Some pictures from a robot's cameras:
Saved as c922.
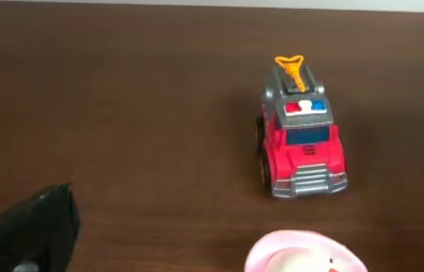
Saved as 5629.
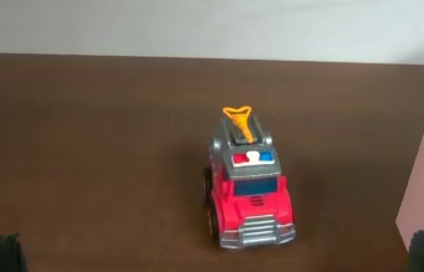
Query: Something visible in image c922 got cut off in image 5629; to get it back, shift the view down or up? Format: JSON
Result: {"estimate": "down"}
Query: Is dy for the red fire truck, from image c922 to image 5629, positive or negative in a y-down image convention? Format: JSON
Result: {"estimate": "positive"}
